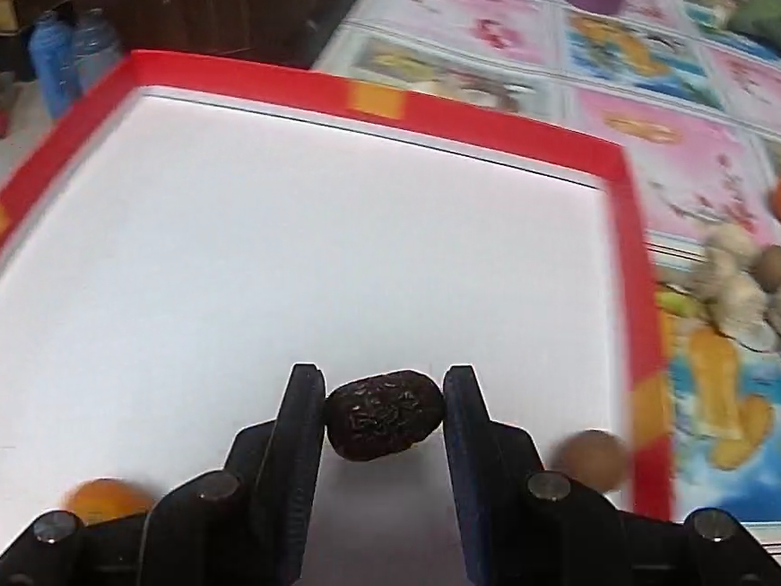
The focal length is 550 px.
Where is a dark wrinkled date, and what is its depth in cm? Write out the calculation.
Position in the image: (384, 416)
Edges: (373, 376), (396, 453)
Span in the image = sqrt((396 - 373)^2 + (453 - 376)^2) = 80 px
Real span: about 1.8 cm
Distance = focal length * real span / span in the image = 550 * 1.8 / 80 = 12.4 cm
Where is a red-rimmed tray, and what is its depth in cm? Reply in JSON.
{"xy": [621, 168], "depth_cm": 24.9}
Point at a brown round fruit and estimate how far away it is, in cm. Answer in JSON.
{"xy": [590, 458], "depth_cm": 15.8}
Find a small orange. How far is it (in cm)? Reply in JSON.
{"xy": [99, 499], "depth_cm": 12.2}
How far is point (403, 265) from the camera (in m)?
0.223
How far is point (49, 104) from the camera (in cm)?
146.4
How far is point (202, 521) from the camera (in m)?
0.068
